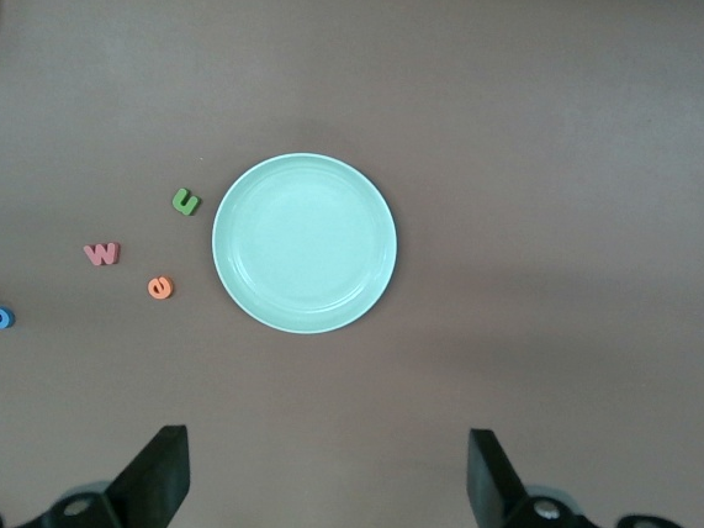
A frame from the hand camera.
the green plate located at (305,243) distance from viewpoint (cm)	53.7
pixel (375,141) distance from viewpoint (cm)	51.7
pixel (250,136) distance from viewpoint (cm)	51.9
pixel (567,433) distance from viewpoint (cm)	59.0
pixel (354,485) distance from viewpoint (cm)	61.1
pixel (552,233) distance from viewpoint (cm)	53.6
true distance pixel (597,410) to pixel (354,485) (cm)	32.1
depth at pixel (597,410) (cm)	58.2
